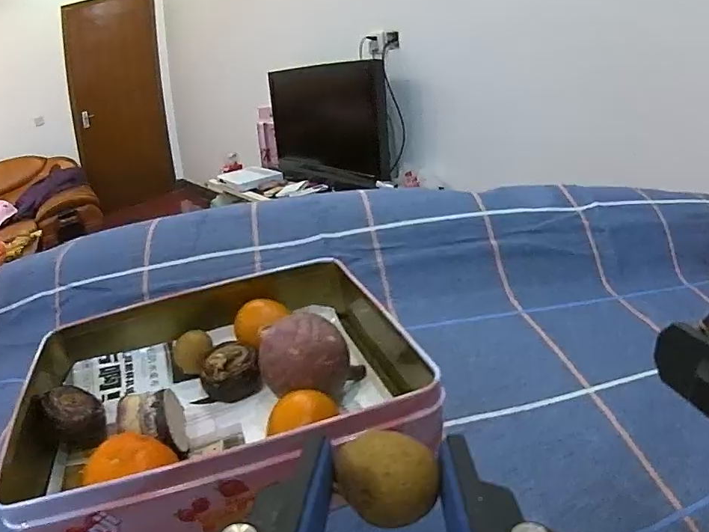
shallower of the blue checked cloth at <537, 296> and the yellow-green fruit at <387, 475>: the yellow-green fruit
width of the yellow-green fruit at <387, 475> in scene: 2.5 centimeters
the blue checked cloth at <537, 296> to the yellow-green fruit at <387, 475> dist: 25.9 centimeters
